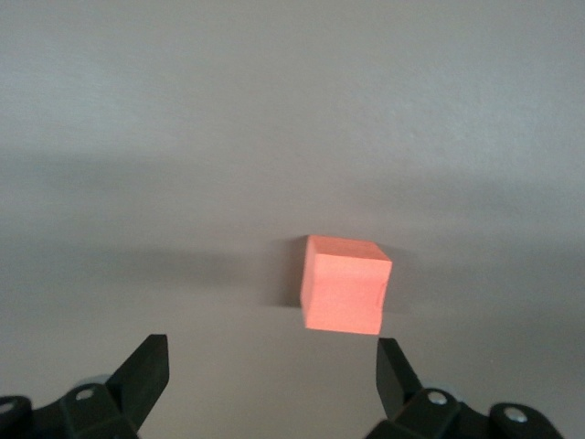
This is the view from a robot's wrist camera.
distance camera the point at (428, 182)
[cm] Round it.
31 cm
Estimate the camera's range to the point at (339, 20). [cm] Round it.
28 cm
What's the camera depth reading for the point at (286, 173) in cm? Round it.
31 cm
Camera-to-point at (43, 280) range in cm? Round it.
32 cm
